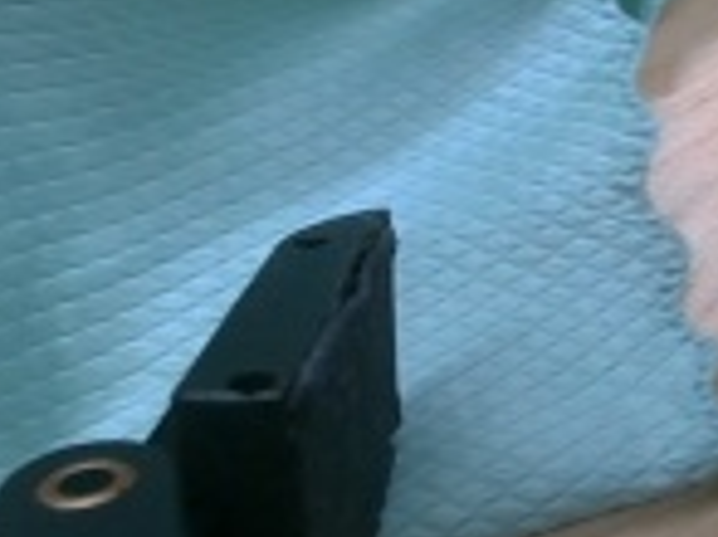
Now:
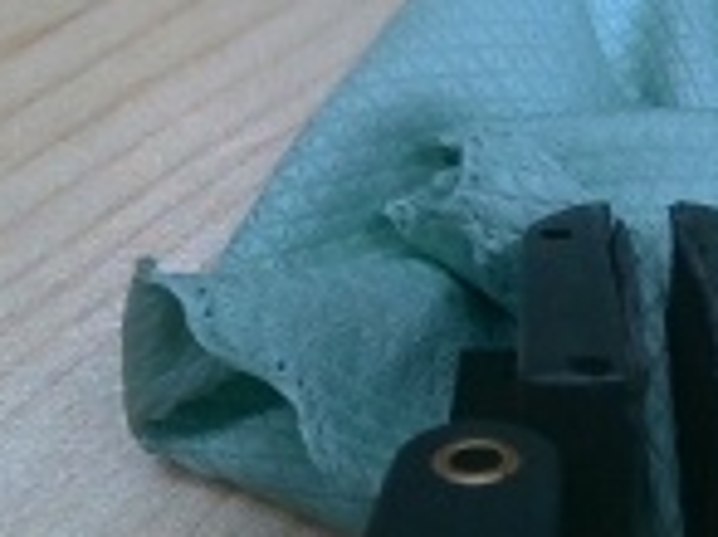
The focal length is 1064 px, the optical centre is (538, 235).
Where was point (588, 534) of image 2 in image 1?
on the gripper
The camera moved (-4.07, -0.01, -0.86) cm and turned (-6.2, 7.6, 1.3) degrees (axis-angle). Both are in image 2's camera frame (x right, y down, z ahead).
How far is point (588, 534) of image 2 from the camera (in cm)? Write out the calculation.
Same point in image 1: it moves with the camera, so can't triangulate
Depth by eye ≈ 7.2 cm
